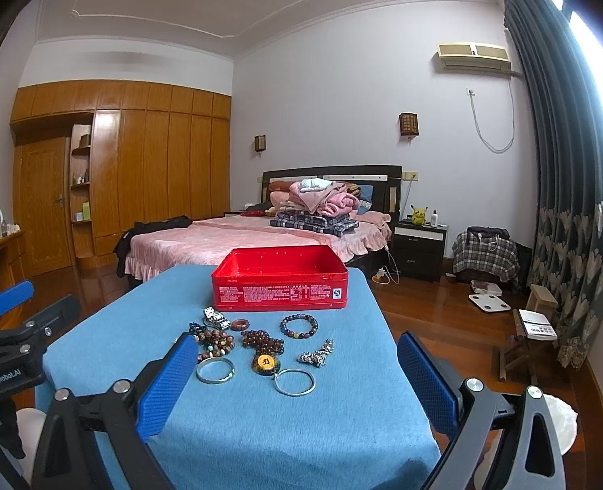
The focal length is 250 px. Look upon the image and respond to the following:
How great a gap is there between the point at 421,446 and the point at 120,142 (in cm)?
367.8

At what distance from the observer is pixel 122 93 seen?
7.273 feet

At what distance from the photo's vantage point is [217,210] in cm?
389.4

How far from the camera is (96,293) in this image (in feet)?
5.695

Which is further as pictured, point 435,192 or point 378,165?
point 378,165

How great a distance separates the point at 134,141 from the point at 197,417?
356.1 centimetres

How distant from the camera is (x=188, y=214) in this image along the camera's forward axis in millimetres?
3461

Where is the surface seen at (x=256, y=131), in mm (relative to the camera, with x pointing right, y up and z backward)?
(-678, 1754, -3486)

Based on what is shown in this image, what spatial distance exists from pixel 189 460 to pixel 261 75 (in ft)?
13.984

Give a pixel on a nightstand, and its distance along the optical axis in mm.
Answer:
(418, 245), 1991 mm

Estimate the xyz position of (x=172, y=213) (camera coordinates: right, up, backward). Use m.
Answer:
(-1.865, 0.483, -3.247)

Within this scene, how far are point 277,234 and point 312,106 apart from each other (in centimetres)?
218.9

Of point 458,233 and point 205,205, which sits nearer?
point 458,233

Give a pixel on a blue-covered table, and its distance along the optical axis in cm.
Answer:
[298, 422], 19.1 cm

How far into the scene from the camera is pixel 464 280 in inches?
74.06

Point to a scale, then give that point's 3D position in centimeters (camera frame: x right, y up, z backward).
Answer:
(490, 302), at (142.7, -40.0, -143.7)

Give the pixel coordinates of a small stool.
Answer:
(523, 342)

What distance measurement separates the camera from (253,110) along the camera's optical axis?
346.6 cm

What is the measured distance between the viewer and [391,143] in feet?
7.762

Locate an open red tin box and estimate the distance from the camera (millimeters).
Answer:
(281, 278), 415 millimeters

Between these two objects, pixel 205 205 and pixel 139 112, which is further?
pixel 205 205

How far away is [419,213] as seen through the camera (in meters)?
2.000

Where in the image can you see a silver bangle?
(214,369)
